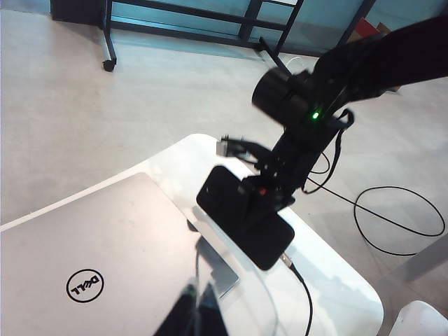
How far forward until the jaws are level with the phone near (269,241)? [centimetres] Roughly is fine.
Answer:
28 cm
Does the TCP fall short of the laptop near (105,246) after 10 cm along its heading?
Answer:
Yes
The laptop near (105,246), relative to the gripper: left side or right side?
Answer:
Left
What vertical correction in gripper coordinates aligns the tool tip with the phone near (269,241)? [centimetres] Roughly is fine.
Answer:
Down: 23 cm
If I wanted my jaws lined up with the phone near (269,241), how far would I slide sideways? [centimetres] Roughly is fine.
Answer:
Right: 6 cm
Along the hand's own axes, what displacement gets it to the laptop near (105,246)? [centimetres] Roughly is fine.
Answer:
Left: 15 cm, down: 21 cm, forward: 25 cm
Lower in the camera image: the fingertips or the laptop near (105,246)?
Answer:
The fingertips
